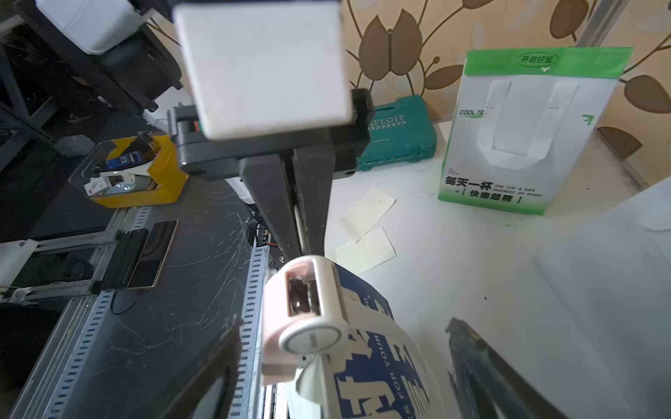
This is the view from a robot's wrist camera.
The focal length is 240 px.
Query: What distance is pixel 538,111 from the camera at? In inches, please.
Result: 14.7 inches.
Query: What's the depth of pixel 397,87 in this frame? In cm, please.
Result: 65.4 centimeters.
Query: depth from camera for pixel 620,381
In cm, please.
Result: 33.6 centimeters.
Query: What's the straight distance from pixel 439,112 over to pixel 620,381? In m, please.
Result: 0.645 meters.
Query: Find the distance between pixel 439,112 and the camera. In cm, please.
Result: 72.7 centimeters.
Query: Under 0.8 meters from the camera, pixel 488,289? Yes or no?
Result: Yes.
